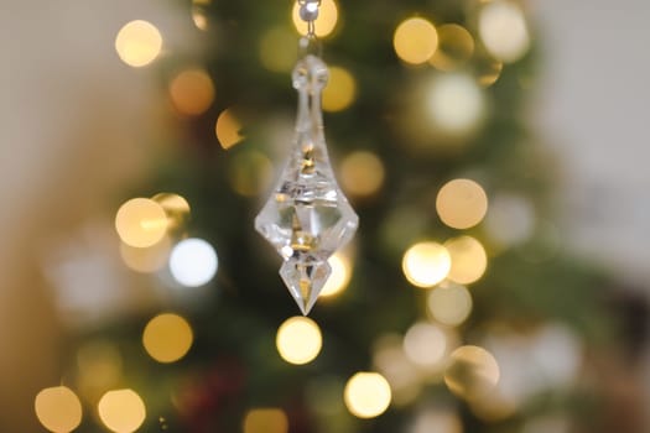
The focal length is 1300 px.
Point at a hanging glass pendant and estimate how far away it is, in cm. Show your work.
Position in the image: (307, 197)
Opposite edges: (305, 313), (310, 53)
Apparent span = sqrt((310 - 305)^2 + (313 - 53)^2) = 260 px
Physical span: about 6.5 cm
Depth = focal length * physical span / apparent span = 1300 * 6.5 / 260 = 32.5 cm
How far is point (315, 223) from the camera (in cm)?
32.4
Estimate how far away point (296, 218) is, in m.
0.324
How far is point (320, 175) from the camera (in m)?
0.326
